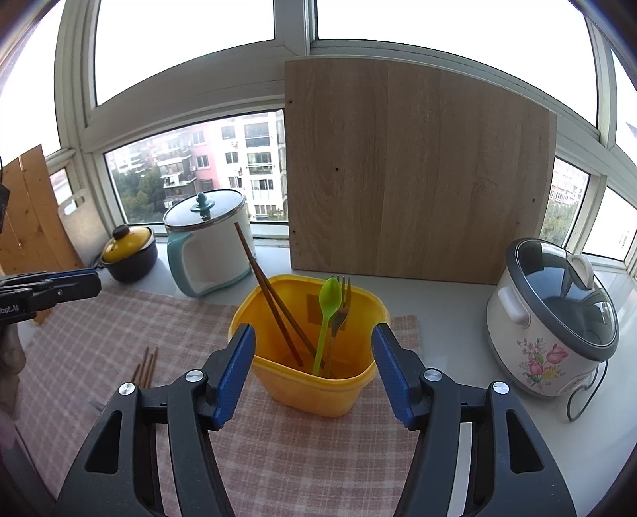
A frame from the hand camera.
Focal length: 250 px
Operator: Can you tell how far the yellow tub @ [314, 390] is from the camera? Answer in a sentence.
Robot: Seen from the camera, the yellow tub @ [314, 390] lies at a depth of 19.2 cm.
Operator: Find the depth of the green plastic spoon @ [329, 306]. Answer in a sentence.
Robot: The estimated depth of the green plastic spoon @ [329, 306] from the camera is 26.0 cm.
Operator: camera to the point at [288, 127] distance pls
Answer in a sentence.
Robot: The z-distance from the camera to the point at [288, 127] is 37.1 cm.
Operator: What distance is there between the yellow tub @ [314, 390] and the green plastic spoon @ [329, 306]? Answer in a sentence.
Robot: The actual distance between the yellow tub @ [314, 390] and the green plastic spoon @ [329, 306] is close to 9.5 cm.
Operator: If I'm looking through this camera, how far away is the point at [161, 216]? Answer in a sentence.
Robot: The camera is separated from the point at [161, 216] by 65.7 cm.
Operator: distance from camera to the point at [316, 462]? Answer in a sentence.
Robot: The depth of the point at [316, 462] is 21.9 cm.
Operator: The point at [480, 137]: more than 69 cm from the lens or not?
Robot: no
